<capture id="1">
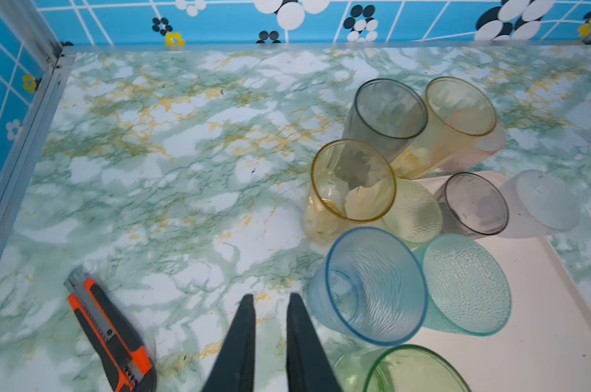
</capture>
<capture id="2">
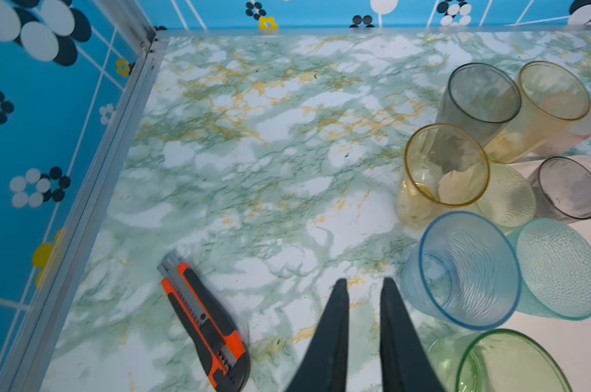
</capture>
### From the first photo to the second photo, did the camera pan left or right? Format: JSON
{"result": "left"}

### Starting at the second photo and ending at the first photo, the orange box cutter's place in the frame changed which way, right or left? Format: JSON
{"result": "left"}

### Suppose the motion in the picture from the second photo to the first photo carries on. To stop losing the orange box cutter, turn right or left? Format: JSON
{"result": "left"}

